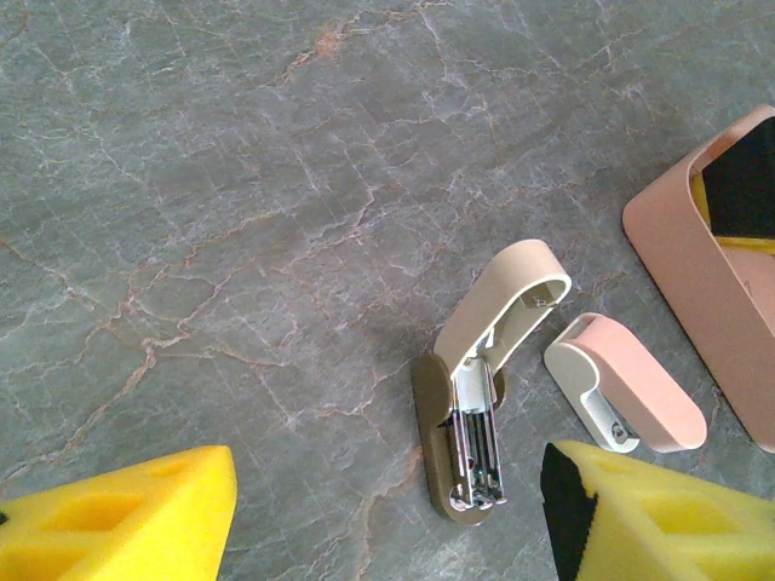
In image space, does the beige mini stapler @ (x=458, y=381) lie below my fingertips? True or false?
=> false
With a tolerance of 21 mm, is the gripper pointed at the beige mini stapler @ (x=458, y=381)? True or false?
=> false
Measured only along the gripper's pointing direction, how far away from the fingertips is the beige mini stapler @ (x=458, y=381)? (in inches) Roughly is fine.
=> 3 in
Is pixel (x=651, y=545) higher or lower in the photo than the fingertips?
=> lower
